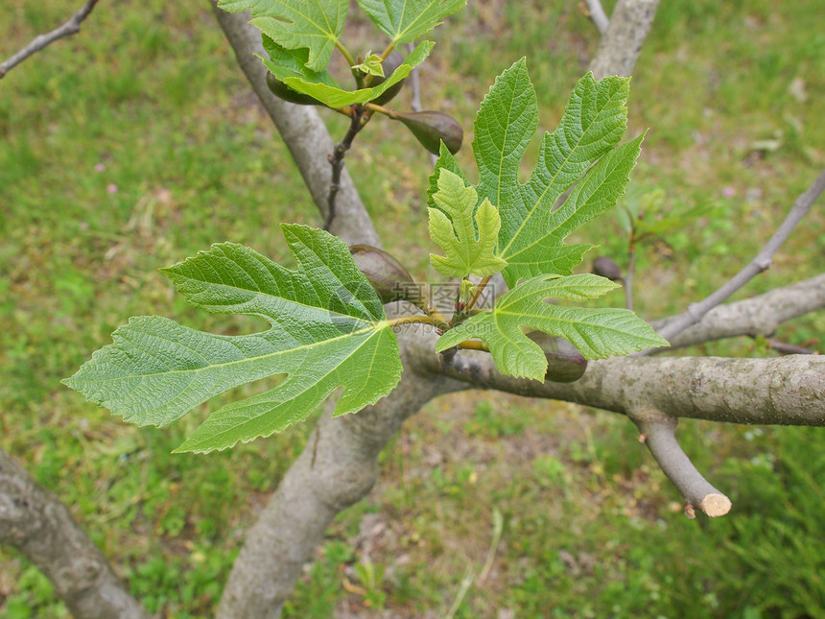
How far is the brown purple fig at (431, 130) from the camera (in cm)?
35.4
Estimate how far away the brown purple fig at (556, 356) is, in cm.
31.3
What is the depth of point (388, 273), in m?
0.326
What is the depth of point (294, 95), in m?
0.335
